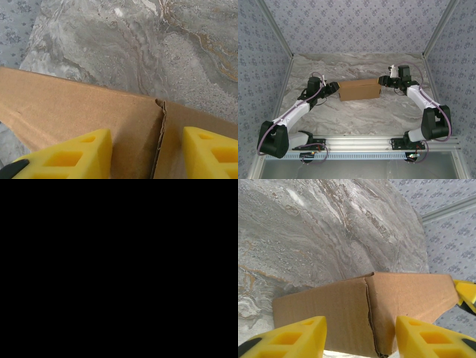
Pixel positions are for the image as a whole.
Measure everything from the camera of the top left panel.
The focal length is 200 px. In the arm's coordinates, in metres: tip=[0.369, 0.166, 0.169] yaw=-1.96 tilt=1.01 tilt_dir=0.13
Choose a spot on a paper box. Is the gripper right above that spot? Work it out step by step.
Paper box: at (83, 107)
Where the gripper would land: (147, 137)
Offset right in the image ~ -0.044 m
Offset up in the image ~ 0.019 m
Image right, in the arm's axes = (cos(yaw), sin(yaw)) = (cos(-1.96), sin(-1.96)) = (-0.379, -0.925)
Image up, in the arm's axes = (-sin(yaw), cos(yaw)) = (0.925, -0.379)
Move = offset right * image right + offset up * image up = -0.044 * (-0.379, -0.925) + 0.019 * (0.925, -0.379) = (0.034, 0.033) m
New position = tip + move = (0.369, 0.166) + (0.034, 0.033) = (0.403, 0.199) m
Length of the move = sqrt(0.034**2 + 0.033**2) = 0.047 m
Lined up (within 0.02 m)? 0.047 >= 0.02, so no
